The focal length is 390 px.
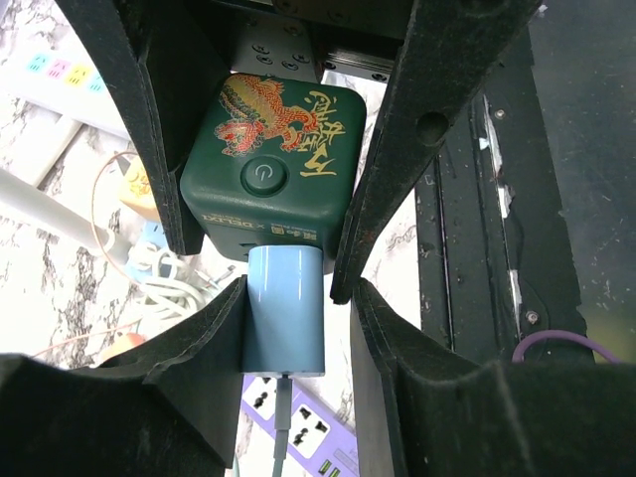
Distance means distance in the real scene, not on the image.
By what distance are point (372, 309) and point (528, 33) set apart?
546 millimetres

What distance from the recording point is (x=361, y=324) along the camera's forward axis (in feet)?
0.34

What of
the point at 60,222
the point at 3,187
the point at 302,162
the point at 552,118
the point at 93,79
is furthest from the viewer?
the point at 93,79

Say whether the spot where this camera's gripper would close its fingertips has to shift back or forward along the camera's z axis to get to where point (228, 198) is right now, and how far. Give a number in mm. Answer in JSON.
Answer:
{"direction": "back", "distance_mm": 27}

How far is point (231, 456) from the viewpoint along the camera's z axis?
106mm

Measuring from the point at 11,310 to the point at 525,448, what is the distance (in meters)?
0.60

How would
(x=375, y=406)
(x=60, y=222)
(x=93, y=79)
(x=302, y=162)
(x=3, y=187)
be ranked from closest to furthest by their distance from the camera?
(x=375, y=406), (x=302, y=162), (x=3, y=187), (x=60, y=222), (x=93, y=79)

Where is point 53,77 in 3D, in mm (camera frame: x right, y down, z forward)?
(-367, -228, 528)

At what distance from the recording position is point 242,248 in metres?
0.15

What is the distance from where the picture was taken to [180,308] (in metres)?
0.39

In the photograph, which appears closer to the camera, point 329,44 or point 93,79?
point 329,44

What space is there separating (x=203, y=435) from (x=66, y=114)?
23.04 inches

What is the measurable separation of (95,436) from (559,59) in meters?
0.59

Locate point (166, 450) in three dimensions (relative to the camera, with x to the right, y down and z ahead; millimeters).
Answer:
(-26, 35, 66)

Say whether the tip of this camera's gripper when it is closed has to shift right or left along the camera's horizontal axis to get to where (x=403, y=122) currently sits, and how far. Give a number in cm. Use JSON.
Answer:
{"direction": "right", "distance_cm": 2.7}

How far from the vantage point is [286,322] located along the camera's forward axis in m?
0.12

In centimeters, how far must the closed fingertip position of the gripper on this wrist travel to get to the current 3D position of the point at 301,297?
2.3

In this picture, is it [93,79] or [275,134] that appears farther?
[93,79]

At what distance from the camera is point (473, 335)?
385mm

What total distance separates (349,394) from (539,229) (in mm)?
262

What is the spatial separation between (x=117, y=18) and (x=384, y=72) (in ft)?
0.29

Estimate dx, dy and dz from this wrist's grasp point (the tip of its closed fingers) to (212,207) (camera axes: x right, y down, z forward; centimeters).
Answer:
(-2.8, -3.0, -2.5)

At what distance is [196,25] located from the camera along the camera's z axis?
12.5cm

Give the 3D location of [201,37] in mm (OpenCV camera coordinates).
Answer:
(-40, -69, 129)

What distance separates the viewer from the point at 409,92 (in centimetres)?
8.8

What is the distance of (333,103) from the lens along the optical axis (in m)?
0.14
